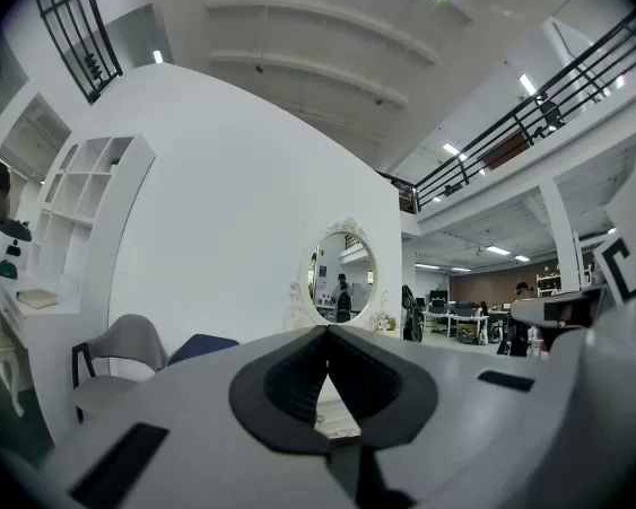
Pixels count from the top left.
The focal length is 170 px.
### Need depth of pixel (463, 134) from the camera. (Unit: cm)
325.0

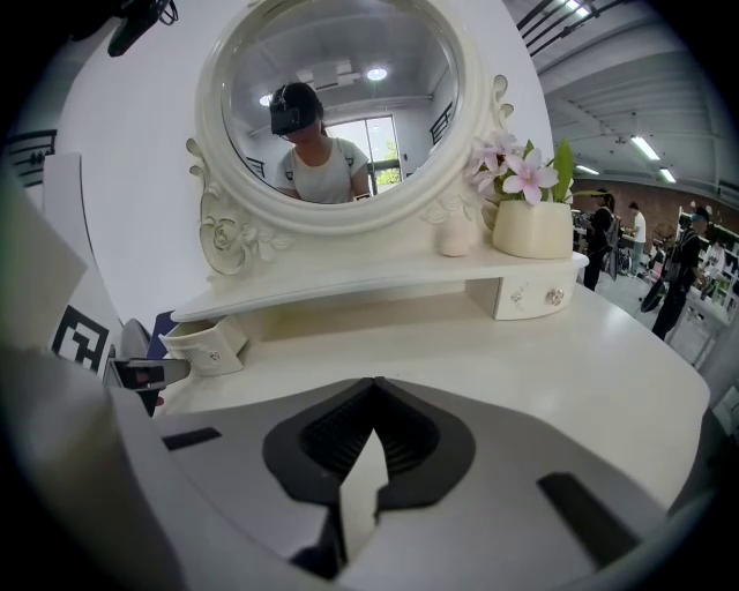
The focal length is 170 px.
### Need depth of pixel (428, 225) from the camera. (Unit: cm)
27.9

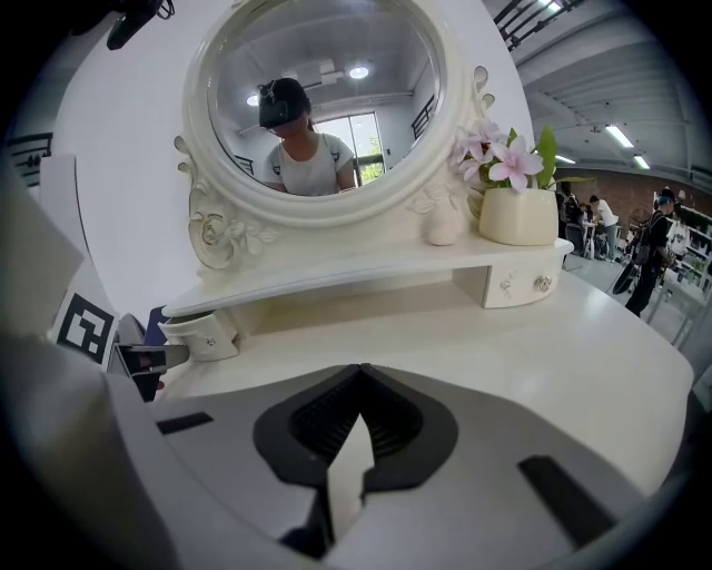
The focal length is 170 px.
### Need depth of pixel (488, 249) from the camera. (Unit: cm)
17.9

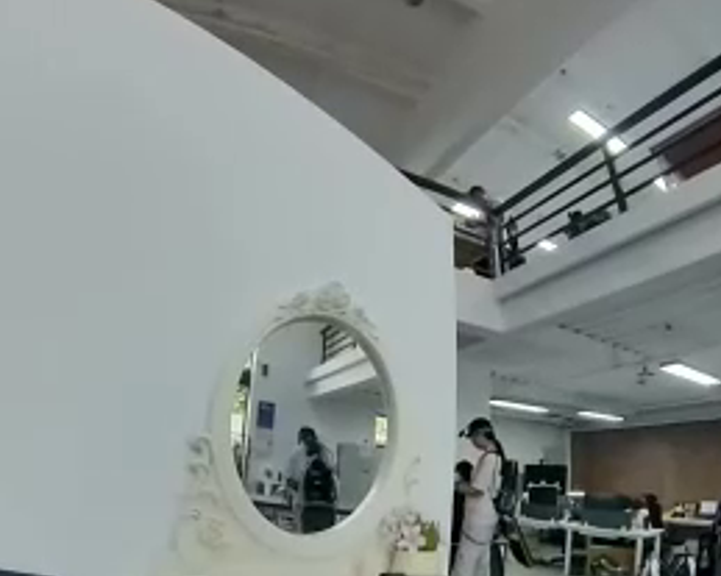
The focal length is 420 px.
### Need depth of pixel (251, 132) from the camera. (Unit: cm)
128.9

